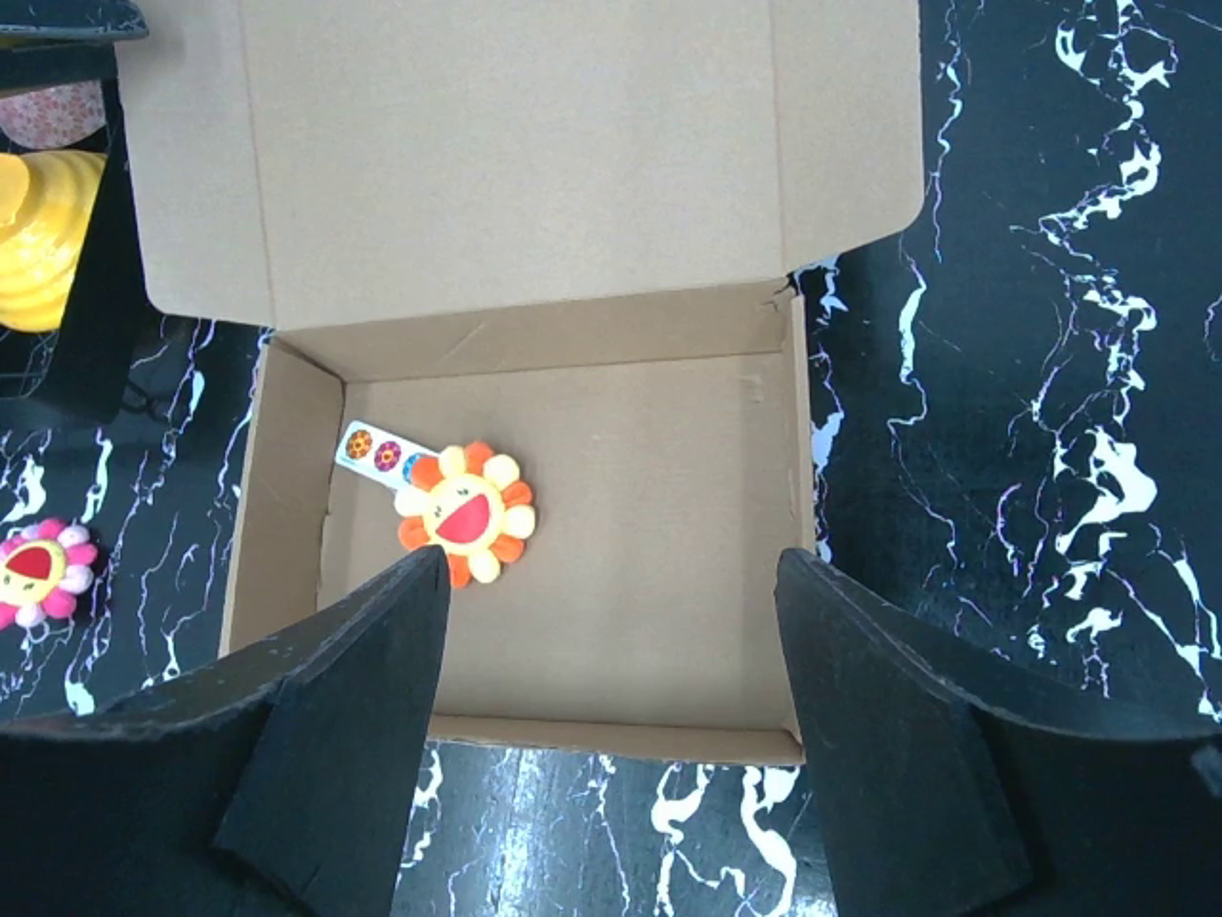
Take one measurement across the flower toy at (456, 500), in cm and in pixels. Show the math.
True size ≈ 7.0 cm
Opposite edges: (413, 466), (522, 553)
Size in the image = √((522 - 413)² + (553 - 466)²) = 139 px
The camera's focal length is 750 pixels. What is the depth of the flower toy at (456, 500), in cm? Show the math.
Depth = focal length · true size / size in the image = 750 · 7.0 / 139 = 37.8 cm
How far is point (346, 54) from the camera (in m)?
0.346
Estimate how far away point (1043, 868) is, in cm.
6.0
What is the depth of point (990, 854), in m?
0.065
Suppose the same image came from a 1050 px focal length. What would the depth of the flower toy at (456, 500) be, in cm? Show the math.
Depth = focal length · true size / size in the image = 1050 · 7.0 / 139 = 52.9 cm
